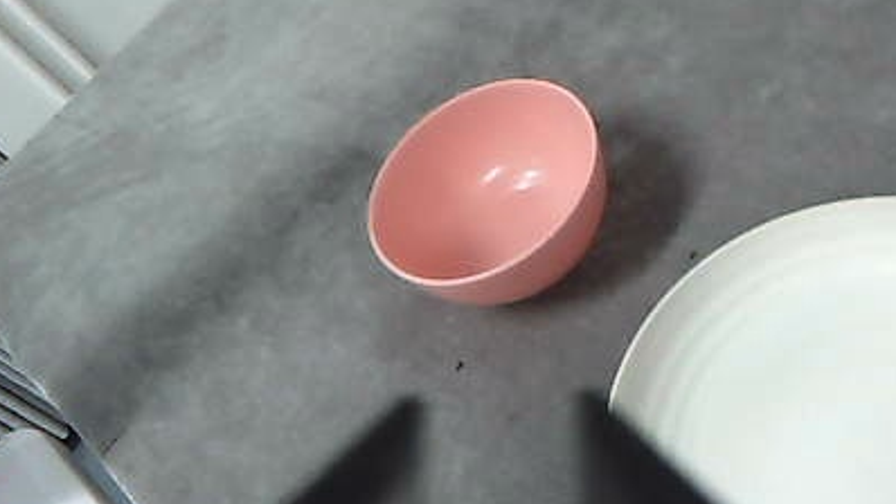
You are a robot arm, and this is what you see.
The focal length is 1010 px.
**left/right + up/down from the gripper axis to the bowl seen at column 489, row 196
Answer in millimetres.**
Left 3 mm, down 128 mm

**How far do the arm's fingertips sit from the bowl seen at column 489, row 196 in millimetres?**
About 411 mm

